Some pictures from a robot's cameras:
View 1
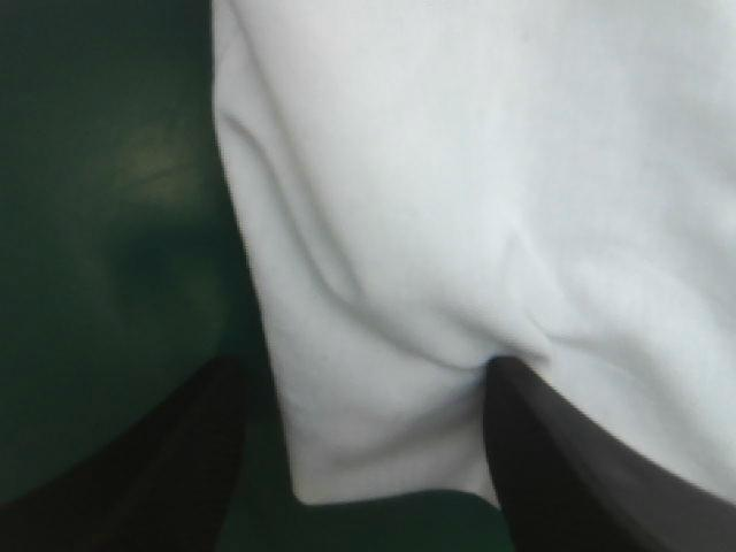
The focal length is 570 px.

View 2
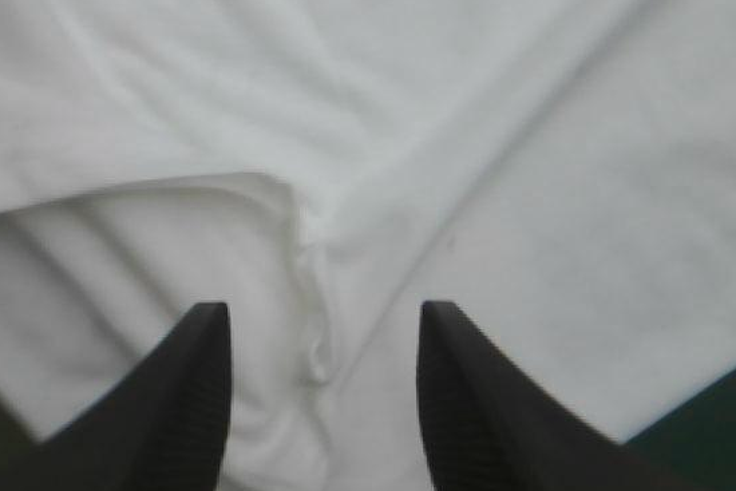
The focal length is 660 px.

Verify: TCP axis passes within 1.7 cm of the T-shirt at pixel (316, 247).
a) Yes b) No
b
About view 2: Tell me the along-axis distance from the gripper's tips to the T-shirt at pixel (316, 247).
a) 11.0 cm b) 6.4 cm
a
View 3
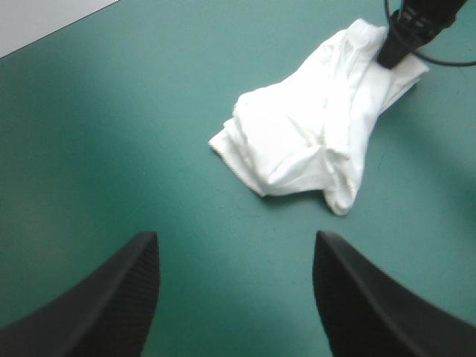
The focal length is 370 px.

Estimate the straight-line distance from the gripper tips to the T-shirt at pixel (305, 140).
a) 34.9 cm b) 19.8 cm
a
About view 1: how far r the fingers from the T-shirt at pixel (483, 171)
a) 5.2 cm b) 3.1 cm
a
